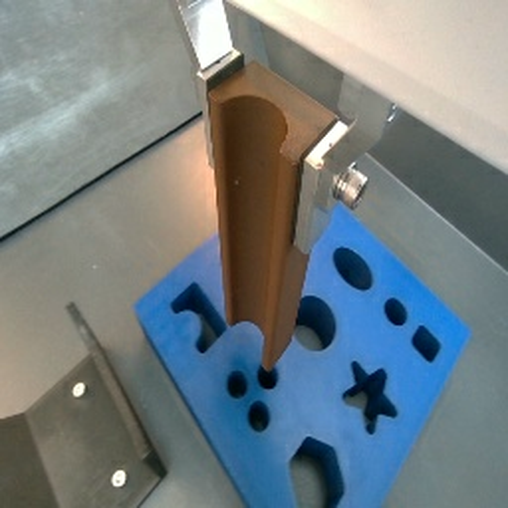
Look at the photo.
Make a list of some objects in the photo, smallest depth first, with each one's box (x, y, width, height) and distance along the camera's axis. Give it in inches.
1. black metal bracket: [0, 304, 165, 204], 10.7 in
2. blue shape sorting board: [135, 206, 333, 302], 11.9 in

